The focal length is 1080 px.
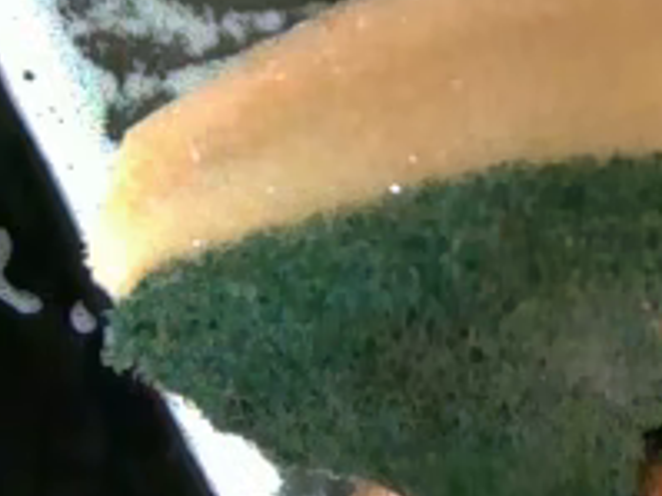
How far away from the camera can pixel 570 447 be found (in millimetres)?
74

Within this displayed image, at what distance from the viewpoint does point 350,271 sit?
7.4 centimetres

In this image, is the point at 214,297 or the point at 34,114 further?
the point at 34,114

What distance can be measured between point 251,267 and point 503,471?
0.88 inches

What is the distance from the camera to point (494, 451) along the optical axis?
74mm

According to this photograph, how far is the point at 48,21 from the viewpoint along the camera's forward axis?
121 millimetres

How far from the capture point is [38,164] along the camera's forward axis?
13.1 cm

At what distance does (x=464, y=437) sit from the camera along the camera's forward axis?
0.245ft

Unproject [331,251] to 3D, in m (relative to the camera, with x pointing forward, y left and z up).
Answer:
(0.075, 0.000, 0.000)

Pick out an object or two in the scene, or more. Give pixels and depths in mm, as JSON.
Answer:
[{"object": "sponge", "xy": [484, 244], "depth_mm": 72}]

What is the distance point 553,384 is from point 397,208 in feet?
0.052

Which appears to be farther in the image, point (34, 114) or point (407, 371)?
point (34, 114)

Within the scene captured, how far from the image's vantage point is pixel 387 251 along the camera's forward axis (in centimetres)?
7.4

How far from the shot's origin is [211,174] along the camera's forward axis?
8.1cm

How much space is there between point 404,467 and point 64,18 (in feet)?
0.222

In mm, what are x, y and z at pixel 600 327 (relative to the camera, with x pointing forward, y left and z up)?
(72, -18, -5)

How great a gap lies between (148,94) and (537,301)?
0.064 metres
